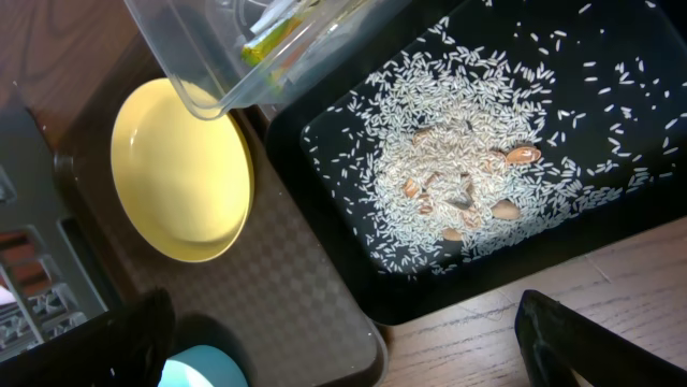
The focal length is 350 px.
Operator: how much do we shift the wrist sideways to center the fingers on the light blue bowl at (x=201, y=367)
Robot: 14.7 centimeters left
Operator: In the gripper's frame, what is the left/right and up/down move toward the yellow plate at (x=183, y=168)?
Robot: 16.7 centimeters left / 5.8 centimeters down
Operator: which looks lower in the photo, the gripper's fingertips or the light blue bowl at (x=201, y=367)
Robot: the light blue bowl at (x=201, y=367)
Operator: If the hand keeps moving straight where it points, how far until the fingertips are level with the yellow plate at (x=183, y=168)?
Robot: 26.9 centimeters
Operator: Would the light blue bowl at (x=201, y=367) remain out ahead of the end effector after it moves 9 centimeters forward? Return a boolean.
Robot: true
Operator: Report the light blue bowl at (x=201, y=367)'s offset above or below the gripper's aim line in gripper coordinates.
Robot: 24.6 centimeters down
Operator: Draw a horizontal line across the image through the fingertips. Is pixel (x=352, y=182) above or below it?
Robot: above
